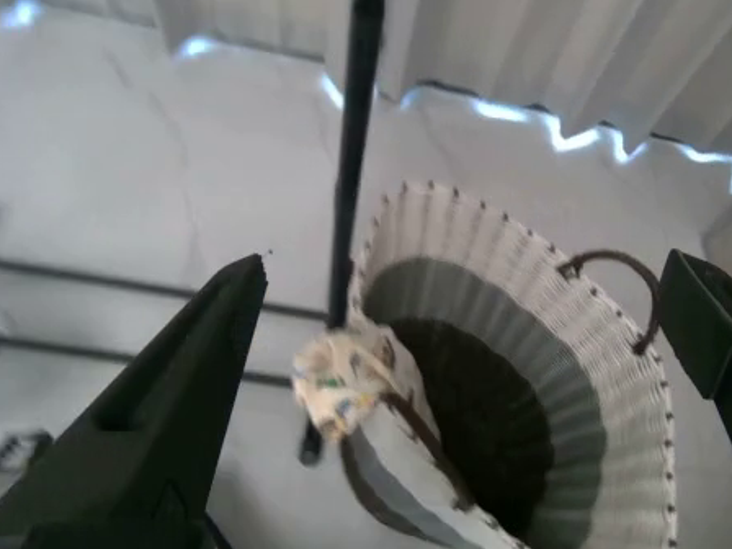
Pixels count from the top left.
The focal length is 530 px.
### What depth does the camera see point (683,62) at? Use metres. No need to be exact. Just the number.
1.17

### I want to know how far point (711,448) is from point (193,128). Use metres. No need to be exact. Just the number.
1.34

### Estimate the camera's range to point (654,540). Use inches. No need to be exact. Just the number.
21

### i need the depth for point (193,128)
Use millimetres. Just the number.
1270

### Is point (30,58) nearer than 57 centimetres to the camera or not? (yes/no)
no

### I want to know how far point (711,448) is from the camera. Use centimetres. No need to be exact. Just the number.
102

